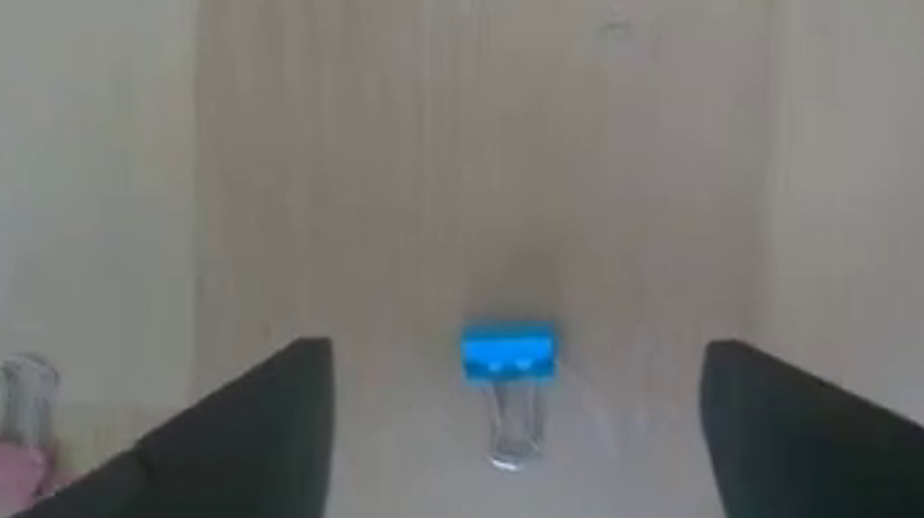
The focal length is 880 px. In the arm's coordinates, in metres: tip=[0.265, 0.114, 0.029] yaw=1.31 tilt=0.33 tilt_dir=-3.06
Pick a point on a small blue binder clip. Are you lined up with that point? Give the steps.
Small blue binder clip: at (511, 360)
Where the gripper would land: (540, 356)
Offset right in the picture ~ -0.005 m
Offset up in the picture ~ -0.001 m
Picture right, in the arm's axes = (cos(yaw), sin(yaw)) = (cos(1.31), sin(1.31)) = (0.258, 0.966)
Picture up, in the arm's axes = (-sin(yaw), cos(yaw)) = (-0.966, 0.258)
Move = offset right * picture right + offset up * picture up = -0.005 * (0.258, 0.966) + (-0.001) * (-0.966, 0.258) = (0.000, -0.005) m
New position = tip + move = (0.265, 0.114) + (0.000, -0.005) = (0.265, 0.109) m
Distance to move = sqrt(0.000**2 + (-0.005)**2) = 0.005 m
Lined up (within 0.02 m)? 0.005 < 0.02, so yes
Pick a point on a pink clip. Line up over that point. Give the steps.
Pink clip: at (6, 461)
Where the gripper would land: (540, 356)
Offset right in the picture ~ -0.088 m
Offset up in the picture ~ -0.019 m
Picture right, in the arm's axes = (cos(yaw), sin(yaw)) = (cos(1.31), sin(1.31)) = (0.258, 0.966)
Picture up, in the arm's axes = (-sin(yaw), cos(yaw)) = (-0.966, 0.258)
Move = offset right * picture right + offset up * picture up = -0.088 * (0.258, 0.966) + (-0.019) * (-0.966, 0.258) = (-0.004, -0.090) m
New position = tip + move = (0.265, 0.114) + (-0.004, -0.090) = (0.261, 0.024) m
Distance to move = sqrt((-0.004)**2 + (-0.090)**2) = 0.090 m
Lined up to begin with (within 0.02 m)? 0.090 >= 0.02, so no
